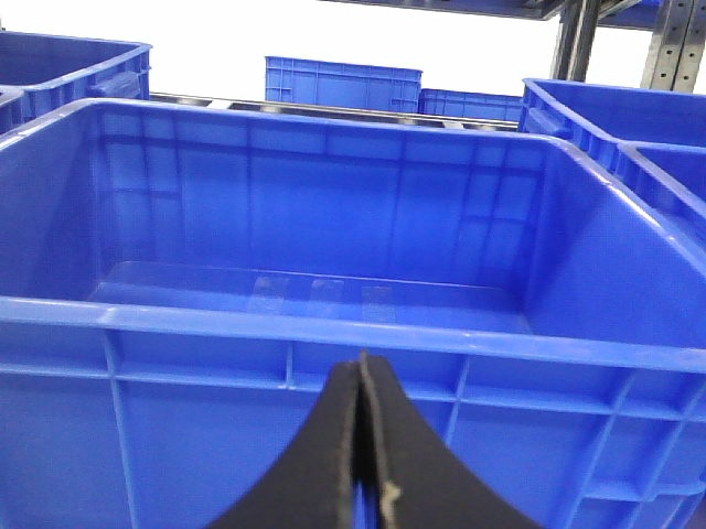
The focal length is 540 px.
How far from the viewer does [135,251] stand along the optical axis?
537 millimetres

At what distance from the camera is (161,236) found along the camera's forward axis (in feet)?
1.74

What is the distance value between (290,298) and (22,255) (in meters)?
0.22

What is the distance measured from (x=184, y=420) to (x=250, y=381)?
0.126ft

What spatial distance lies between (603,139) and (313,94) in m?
1.14

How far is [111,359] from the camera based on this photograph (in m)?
0.21

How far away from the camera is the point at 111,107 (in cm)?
47.4

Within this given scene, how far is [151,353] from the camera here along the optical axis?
210 millimetres

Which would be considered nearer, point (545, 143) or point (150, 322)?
point (150, 322)

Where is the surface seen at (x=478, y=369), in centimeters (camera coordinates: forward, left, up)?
(21.3, -5.0, -4.6)

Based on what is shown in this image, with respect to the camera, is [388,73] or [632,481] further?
[388,73]

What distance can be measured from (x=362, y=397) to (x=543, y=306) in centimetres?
41.5

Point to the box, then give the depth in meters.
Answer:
[332,325], 0.207 meters

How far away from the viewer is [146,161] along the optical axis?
1.623 ft

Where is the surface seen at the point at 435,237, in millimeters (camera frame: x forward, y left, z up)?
(528, -83, 14)

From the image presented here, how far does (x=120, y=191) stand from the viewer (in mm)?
508

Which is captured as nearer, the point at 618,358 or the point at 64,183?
the point at 618,358

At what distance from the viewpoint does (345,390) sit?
0.319 feet
